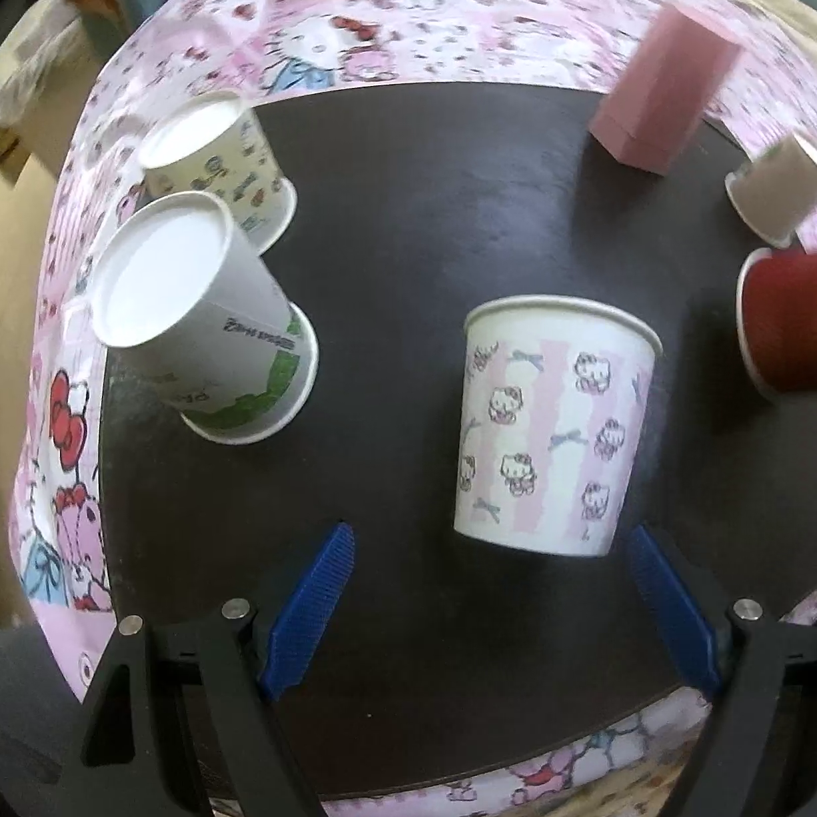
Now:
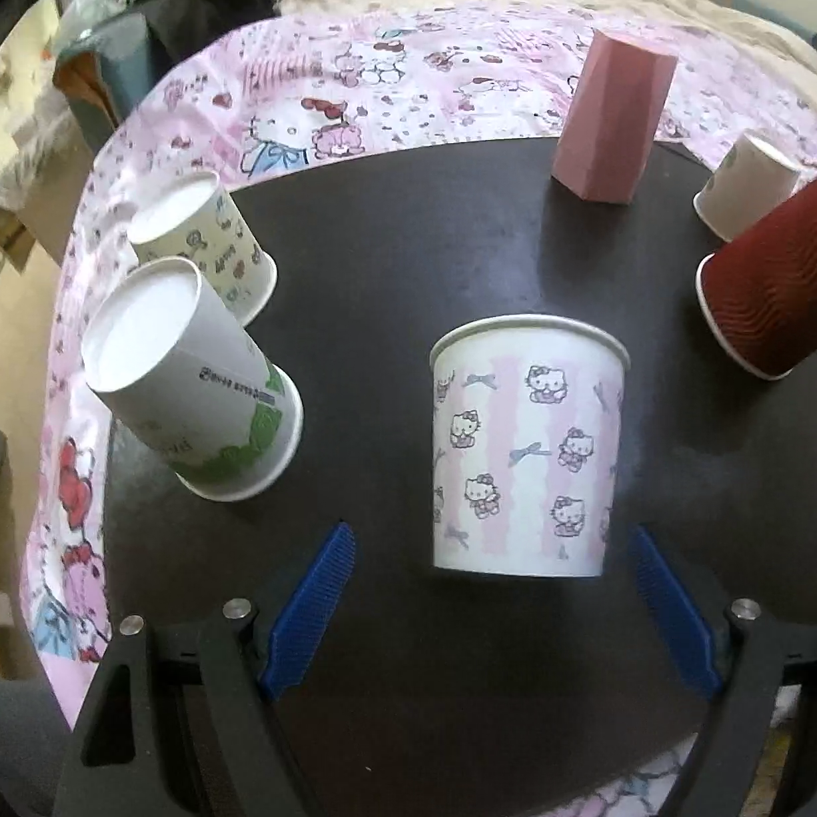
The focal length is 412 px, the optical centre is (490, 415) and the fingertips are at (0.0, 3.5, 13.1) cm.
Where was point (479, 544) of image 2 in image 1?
[511, 520]
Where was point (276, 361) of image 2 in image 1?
[294, 300]
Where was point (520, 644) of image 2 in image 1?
[519, 608]
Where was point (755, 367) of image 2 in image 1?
[768, 382]
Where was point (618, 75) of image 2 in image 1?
[682, 52]
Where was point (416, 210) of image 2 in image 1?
[446, 150]
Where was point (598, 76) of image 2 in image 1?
[657, 51]
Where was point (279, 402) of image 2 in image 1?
[298, 346]
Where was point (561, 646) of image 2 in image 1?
[556, 613]
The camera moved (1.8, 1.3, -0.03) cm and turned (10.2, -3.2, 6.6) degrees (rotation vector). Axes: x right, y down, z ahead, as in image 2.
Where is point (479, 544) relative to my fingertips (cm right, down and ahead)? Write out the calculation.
Same point in image 1: (511, 520)
Lens distortion: small
With the camera's turn undone = (511, 520) rotated by (-10.2, 3.2, -6.6) degrees = (553, 599)
Shift in x = 553 − 479 = 74 px
Pixels from centre = 553 − 490 = 63 px
Depth = (focal length × move right − pixels from centre × move ahead) / shift = (412 × 1.8 − 63 × (-0.03)) / 74 = (741.6 − (-1.89)) / 74 = 743.49 / 74 = 10.0 cm
Right of the camera = (x − centre x) × depth / focal length = (479 − 490) × 10.0 / 412 = -0.3 cm
Down from the camera = (y − centre y) × depth / focal length = (544 − 415) × 10.0 / 412 = 3.1 cm
From the fingertips = (right, down, depth) − fingertips = (-0.3, 3.1, 10.0) − (0.0, 3.5, 13.1) = (-0.3, -0.4, -3.1) cm
Between the fingers? maybe
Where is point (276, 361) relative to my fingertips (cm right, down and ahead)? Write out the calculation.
Same point in image 1: (294, 300)
Lens distortion: large, but it has little effect on this depth
With the camera's turn undone = (294, 300) rotated by (-10.2, 3.2, -6.6) degrees = (319, 398)
Shift in x = 319 − 276 = 43 px
Pixels from centre = 319 − 490 = -171 px
Depth = (focal length × move right − pixels from centre × move ahead) / shift = (412 × 1.8 − (-171) × (-0.03)) / 43 = (741.6 − 5.13) / 43 = 736.47 / 43 = 17.1 cm
Right of the camera ≈ -9.9 cm
Down from the camera ≈ -2.5 cm
From the fingertips = (right, down, depth) − fingertips = (-9.9, -2.5, 17.1) − (0.0, 3.5, 13.1) = (-9.9, -6.0, 4.0) cm
Between the fingers? no
